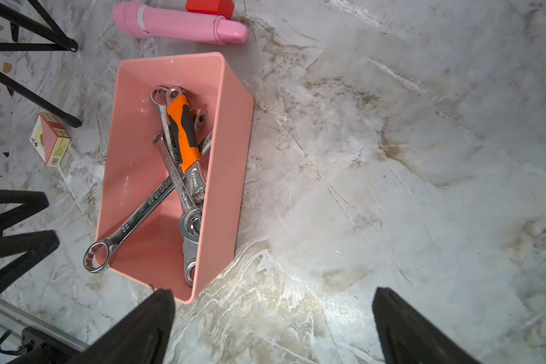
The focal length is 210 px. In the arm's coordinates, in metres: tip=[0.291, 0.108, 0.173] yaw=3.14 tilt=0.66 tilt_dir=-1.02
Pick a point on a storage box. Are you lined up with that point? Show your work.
Storage box: pixel (147, 260)
Spot straight below the gripper: (328, 238)
Offset right in the picture ≈ -0.216 m
Offset up in the picture ≈ -0.032 m
Picture right, in the arm's axes = (cos(yaw), sin(yaw)) = (cos(3.14), sin(3.14)) = (-1.000, 0.002)
Picture up, in the arm's axes = (-sin(yaw), cos(yaw)) = (-0.002, -1.000)
Move = offset right × picture right + offset up × picture up = -0.216 × (-1.000, 0.002) + (-0.032) × (-0.002, -1.000) = (0.216, 0.032) m
New position = tip + move = (0.291, 0.108) + (0.216, 0.032) = (0.507, 0.140) m
Length of the move = √(0.216² + 0.032²) = 0.218 m
Lined up (within 0.02 m)? 0.218 ≥ 0.02, so no
